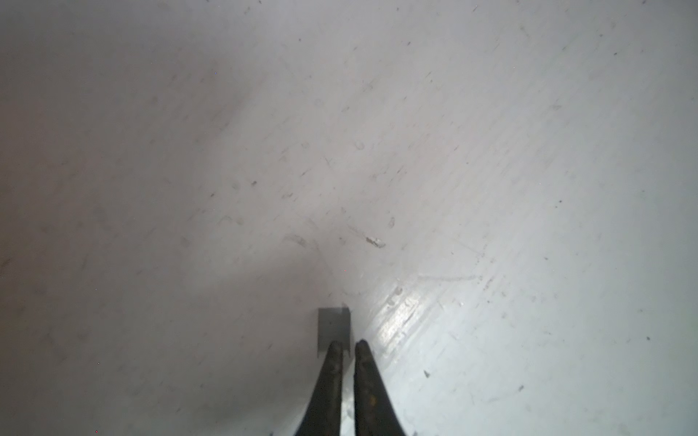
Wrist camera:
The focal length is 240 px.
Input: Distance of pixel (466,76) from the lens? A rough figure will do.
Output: 106 mm
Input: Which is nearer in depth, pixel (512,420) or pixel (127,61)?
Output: Pixel (127,61)
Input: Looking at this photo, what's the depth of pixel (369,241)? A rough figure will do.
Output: 102 mm
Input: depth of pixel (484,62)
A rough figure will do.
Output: 108 mm
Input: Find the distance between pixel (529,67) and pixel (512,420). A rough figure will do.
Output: 149 mm
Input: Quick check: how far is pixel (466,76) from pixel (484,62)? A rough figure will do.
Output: 11 mm
